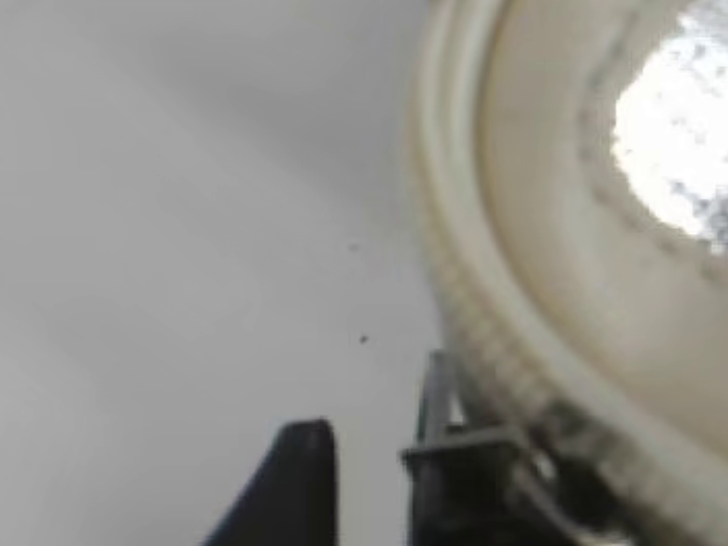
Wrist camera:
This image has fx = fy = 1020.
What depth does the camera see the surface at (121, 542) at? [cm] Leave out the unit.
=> 23.2
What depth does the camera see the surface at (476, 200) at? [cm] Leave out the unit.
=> 8.6
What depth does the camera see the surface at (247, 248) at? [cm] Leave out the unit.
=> 25.0
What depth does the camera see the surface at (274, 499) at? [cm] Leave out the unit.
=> 9.8
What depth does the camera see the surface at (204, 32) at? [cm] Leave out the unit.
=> 27.4
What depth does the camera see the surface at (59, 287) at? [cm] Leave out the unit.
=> 25.8
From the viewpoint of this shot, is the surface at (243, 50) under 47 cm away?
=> Yes.
